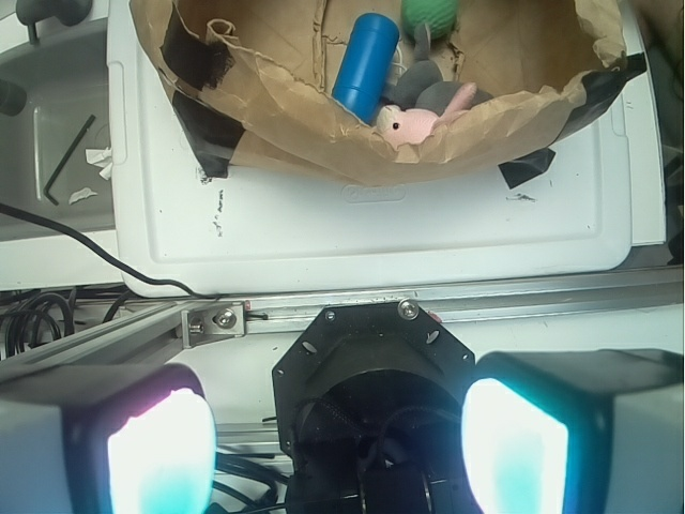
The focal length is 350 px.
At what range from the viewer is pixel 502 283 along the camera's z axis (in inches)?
11.40

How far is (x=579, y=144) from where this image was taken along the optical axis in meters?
0.28

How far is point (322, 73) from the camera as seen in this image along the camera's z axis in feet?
0.93

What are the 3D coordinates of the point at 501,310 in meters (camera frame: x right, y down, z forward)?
(0.147, 0.041, 0.291)

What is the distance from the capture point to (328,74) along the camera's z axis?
283 millimetres

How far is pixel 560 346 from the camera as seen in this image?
0.29m

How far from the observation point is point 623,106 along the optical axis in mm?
279

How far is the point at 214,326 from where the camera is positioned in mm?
290

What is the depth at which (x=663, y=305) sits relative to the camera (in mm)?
284

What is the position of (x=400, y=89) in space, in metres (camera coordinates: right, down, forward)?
(0.057, -0.129, 0.261)

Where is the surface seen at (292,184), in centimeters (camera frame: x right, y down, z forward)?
(-2.7, -6.4, 29.4)

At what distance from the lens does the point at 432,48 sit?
28.0 cm
